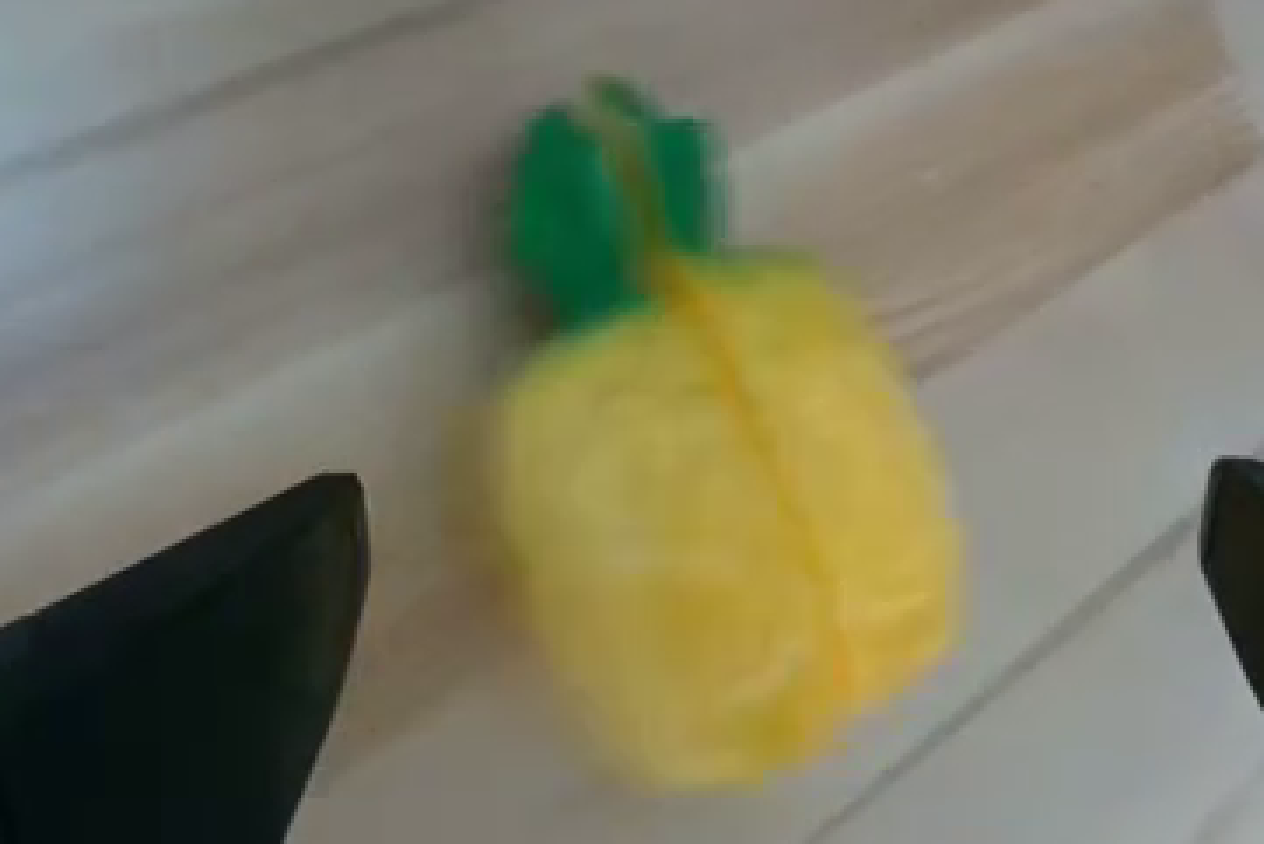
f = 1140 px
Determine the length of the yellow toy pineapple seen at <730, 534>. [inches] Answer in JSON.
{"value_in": 3.0}

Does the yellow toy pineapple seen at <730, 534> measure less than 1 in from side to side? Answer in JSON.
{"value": false}

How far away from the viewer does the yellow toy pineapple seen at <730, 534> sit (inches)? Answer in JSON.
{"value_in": 4.3}

